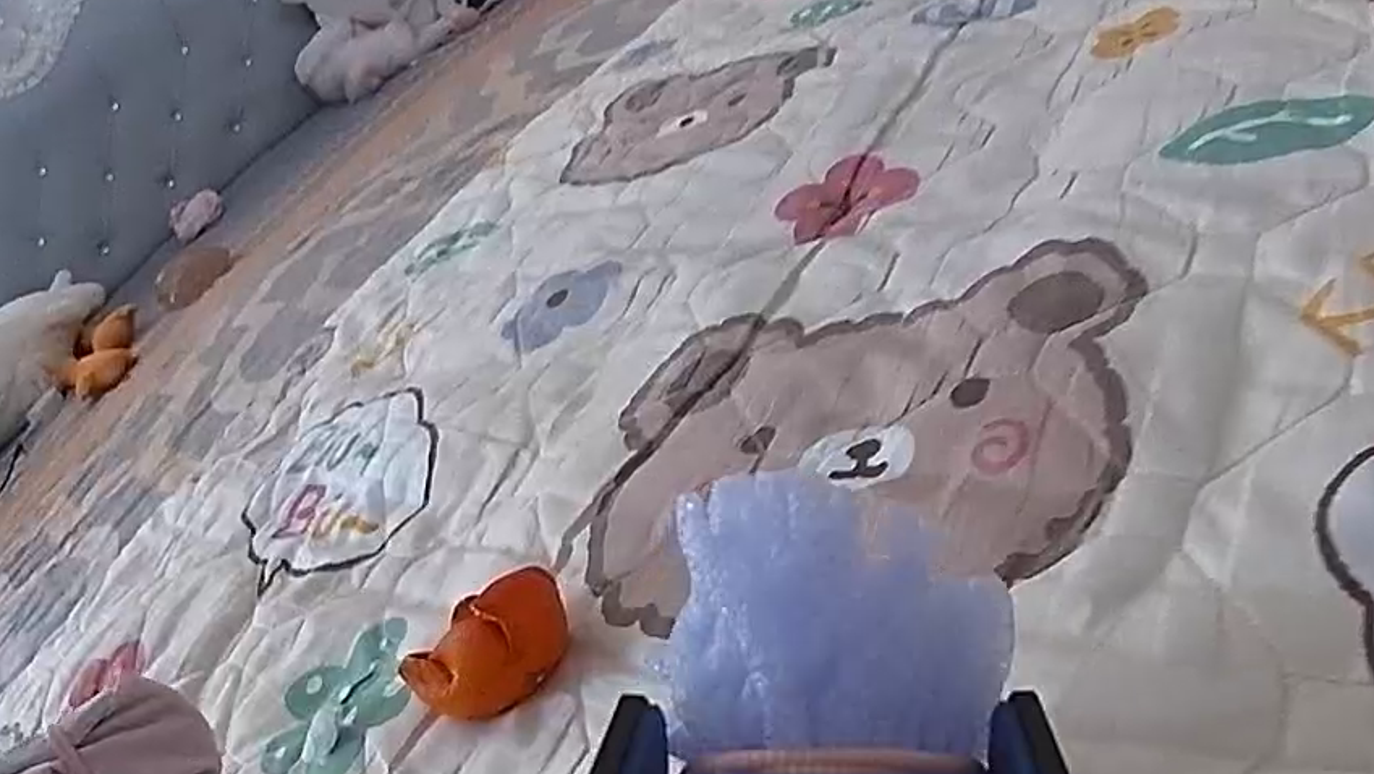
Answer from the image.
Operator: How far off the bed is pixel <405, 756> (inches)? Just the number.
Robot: 0.0
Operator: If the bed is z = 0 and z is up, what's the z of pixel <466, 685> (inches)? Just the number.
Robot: 0.7
